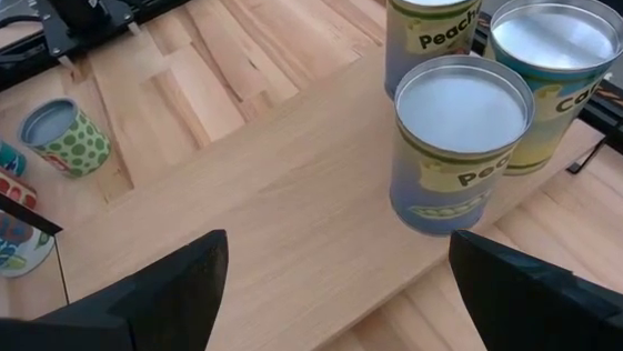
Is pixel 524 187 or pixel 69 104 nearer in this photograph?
pixel 524 187

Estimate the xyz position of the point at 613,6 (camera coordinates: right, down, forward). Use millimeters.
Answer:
(1362, -763, 1633)

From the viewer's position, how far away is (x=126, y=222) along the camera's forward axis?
296 mm

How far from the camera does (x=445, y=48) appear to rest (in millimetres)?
259

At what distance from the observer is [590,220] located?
28.2 cm

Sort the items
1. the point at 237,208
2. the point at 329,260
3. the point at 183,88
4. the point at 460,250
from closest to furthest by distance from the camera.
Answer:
1. the point at 460,250
2. the point at 329,260
3. the point at 237,208
4. the point at 183,88

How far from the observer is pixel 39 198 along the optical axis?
0.389 m

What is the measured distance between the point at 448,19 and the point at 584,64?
8.6 centimetres

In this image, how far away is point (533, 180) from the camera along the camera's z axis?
0.862 ft

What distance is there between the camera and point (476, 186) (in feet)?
0.642

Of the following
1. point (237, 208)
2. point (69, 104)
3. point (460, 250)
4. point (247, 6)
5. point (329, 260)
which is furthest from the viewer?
point (247, 6)

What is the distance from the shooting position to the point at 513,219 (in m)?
0.292

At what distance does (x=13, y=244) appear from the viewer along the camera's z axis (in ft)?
1.034

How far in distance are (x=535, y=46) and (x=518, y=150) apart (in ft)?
0.235

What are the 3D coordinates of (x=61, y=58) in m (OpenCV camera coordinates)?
(-0.351, -0.165, 0.503)

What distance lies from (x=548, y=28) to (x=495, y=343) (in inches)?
7.77

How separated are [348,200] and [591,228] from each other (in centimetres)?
19.1

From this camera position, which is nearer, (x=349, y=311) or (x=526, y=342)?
(x=526, y=342)

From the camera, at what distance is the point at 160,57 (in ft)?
1.619

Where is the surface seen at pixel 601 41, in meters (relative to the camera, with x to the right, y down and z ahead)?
(0.158, -0.073, 0.196)

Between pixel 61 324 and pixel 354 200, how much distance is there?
0.239 metres

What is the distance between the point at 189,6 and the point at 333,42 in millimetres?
259

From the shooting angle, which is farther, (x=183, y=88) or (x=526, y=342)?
(x=183, y=88)
